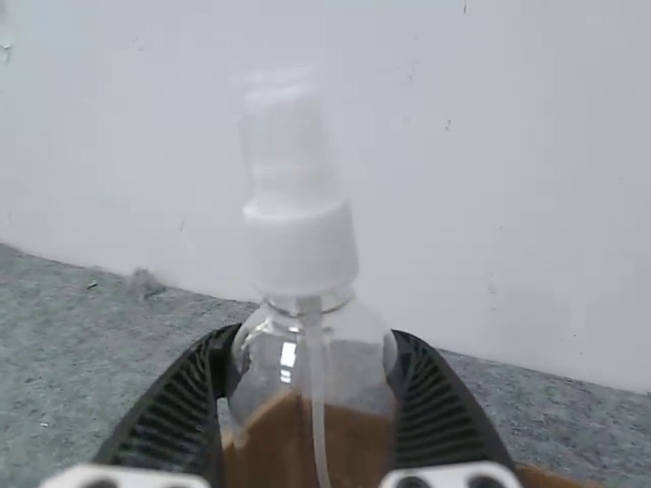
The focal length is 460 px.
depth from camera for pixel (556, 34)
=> 208mm
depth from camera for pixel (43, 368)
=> 270mm
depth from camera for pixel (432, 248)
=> 268mm
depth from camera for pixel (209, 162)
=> 325mm
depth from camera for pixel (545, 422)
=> 219mm
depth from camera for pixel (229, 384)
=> 105mm
